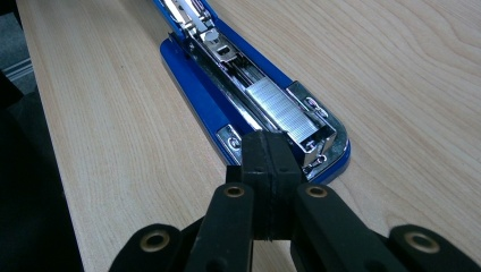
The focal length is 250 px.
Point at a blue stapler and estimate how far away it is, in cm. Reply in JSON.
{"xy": [244, 98], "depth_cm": 11.7}
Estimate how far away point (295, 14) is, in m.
0.180
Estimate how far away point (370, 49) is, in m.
0.158
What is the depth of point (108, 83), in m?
0.168
